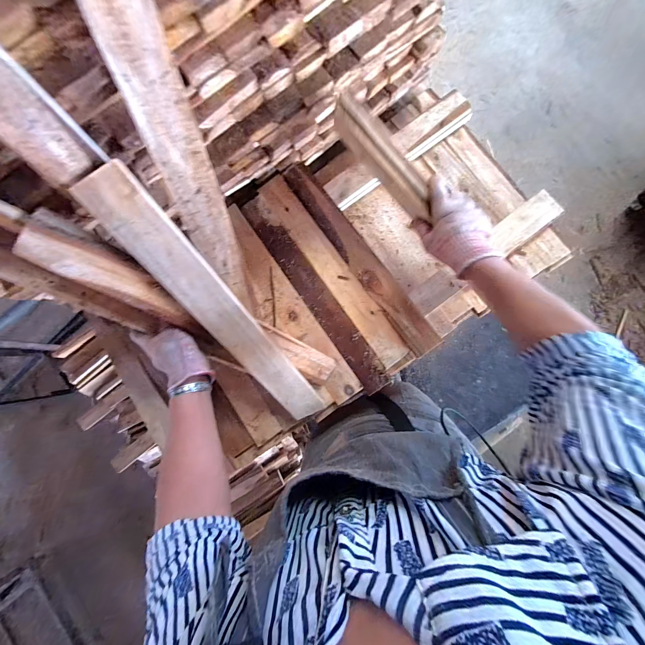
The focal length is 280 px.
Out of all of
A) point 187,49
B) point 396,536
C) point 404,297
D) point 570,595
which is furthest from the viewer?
point 404,297

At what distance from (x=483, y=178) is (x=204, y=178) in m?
0.611

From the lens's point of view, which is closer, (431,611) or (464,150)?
(431,611)

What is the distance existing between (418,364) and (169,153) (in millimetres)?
1250

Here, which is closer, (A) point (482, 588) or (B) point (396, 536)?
(A) point (482, 588)

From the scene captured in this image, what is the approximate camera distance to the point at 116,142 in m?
0.378

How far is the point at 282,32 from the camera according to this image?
1.275 ft

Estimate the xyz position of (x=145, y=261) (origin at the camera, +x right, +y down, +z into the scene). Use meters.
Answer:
(-0.225, -0.078, 0.351)

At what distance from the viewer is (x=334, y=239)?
1.933ft

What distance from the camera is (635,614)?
122 mm

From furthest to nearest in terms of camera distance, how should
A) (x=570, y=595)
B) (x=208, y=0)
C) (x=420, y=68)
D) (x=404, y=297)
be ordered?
(x=420, y=68)
(x=404, y=297)
(x=208, y=0)
(x=570, y=595)

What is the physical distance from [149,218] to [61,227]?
0.341ft

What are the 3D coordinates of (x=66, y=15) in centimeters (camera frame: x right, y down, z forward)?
(-24.0, -28.8, 25.8)

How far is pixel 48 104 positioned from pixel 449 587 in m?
0.490

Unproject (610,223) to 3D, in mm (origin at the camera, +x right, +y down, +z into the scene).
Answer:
(2095, -718, 2006)

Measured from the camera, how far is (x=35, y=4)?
0.246 metres

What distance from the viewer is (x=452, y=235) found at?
0.415 metres

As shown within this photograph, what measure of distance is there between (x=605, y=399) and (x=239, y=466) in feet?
1.927

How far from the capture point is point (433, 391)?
1.316 meters

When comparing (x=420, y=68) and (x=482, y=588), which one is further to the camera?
(x=420, y=68)

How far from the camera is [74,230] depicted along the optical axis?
0.337 metres

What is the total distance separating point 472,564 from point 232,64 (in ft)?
1.926

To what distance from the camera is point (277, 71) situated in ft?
1.460
